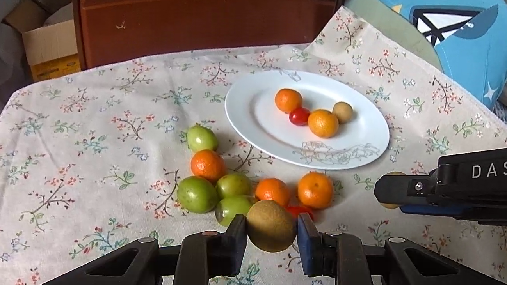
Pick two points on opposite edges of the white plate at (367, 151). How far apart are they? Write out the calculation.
True size ≈ 20.4 cm
Opposite edges: (225, 99), (389, 140)
Size in pixels = √((389 − 225)² + (140 − 99)²) = 169 px
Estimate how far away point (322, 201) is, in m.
0.245
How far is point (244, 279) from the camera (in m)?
0.195
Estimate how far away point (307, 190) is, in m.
0.245
